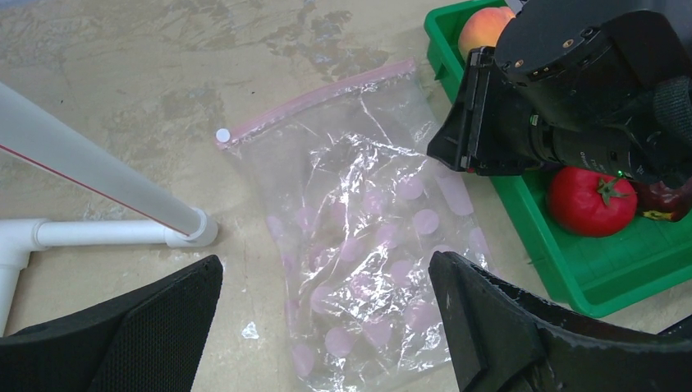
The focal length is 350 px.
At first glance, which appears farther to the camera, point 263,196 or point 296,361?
point 263,196

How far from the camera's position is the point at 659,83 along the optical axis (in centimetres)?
15.5

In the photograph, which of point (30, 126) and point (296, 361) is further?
point (296, 361)

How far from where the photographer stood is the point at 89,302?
364mm

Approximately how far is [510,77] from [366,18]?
1.223ft

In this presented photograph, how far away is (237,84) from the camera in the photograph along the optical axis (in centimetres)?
45.2

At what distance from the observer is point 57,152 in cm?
17.4

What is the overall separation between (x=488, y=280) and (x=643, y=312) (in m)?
0.395

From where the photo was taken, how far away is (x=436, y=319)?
1.203 ft

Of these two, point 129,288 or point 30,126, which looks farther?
point 129,288

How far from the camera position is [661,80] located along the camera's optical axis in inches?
6.06

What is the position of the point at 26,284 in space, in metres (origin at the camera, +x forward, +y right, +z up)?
(0.368, -0.333, -0.092)

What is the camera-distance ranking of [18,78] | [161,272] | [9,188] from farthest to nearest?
[18,78] → [9,188] → [161,272]

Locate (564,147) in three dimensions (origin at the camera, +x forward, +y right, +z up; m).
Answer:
(0.217, 0.137, 0.030)

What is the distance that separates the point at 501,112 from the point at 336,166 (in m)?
0.205

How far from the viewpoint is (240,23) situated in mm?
484

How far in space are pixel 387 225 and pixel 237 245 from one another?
6.58 inches

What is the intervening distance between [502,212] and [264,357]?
0.304 meters

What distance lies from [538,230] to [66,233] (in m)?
0.471

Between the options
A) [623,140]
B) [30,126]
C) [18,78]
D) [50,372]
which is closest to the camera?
[50,372]

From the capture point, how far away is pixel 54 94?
17.40 inches

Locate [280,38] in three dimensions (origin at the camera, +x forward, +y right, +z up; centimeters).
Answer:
(47.7, -8.9, 21.2)

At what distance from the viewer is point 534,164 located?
0.979 ft
